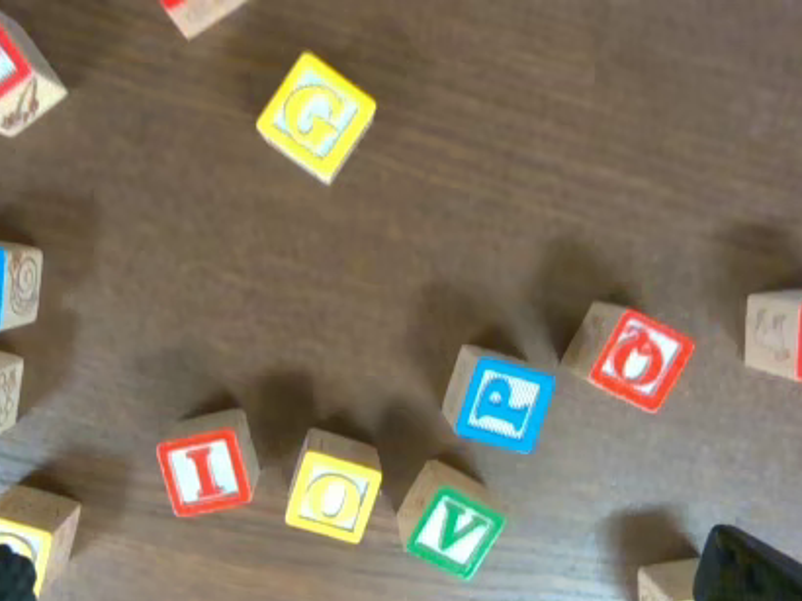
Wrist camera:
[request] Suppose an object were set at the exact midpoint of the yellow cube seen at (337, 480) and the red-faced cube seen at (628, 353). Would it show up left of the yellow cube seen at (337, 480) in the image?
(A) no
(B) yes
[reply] A
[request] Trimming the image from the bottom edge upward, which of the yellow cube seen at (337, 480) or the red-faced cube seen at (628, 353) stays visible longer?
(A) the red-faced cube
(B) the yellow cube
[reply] A
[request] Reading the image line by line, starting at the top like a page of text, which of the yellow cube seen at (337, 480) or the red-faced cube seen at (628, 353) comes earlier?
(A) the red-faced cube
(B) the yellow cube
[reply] A
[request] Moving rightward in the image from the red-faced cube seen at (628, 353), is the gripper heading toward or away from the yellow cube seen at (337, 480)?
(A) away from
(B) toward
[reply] A
